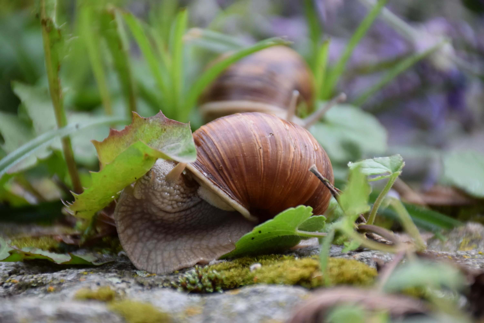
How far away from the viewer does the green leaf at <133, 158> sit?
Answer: 12.9 cm
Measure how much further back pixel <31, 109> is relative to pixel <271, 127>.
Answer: 3.8 cm
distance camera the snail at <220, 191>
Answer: 14.5 cm
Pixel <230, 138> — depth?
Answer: 14.4 cm
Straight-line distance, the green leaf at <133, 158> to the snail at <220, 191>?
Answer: 2.8 cm
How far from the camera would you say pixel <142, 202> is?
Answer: 14.9 cm
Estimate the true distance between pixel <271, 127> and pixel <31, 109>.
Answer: 8.9 cm
